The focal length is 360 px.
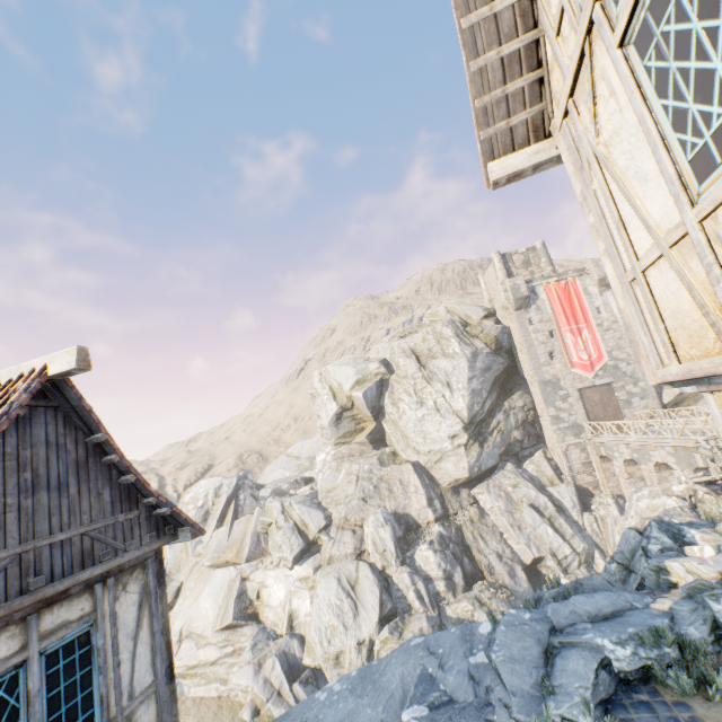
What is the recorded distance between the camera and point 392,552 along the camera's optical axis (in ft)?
81.8

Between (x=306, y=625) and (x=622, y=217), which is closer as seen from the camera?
(x=622, y=217)

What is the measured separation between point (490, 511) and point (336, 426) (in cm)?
1542

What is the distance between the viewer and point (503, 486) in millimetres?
28797

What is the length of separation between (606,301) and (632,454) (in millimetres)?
13948

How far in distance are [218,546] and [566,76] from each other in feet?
110

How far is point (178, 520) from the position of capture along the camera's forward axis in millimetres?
6508

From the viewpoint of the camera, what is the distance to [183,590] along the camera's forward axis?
26.2 metres

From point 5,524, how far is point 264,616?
24584 millimetres

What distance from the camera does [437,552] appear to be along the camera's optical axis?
82.7 ft

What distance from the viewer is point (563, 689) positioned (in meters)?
4.96

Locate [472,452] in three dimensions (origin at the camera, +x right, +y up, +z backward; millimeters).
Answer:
(9056, -7493, -29422)

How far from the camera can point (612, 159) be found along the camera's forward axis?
3174 millimetres

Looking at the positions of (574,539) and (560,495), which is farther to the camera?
(560,495)

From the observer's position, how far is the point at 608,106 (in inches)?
118

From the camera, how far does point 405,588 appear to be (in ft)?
76.3

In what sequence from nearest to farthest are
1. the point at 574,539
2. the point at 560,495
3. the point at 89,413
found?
the point at 89,413 < the point at 574,539 < the point at 560,495

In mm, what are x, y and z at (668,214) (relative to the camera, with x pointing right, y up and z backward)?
(2245, 1067, -2637)

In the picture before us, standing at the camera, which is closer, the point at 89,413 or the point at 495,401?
the point at 89,413

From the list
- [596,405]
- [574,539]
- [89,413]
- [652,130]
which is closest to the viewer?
[652,130]

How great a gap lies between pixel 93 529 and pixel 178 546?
30397 millimetres

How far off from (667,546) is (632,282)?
28.6 feet

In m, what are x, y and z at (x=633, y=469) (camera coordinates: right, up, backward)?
(19.46, -7.77, -25.78)
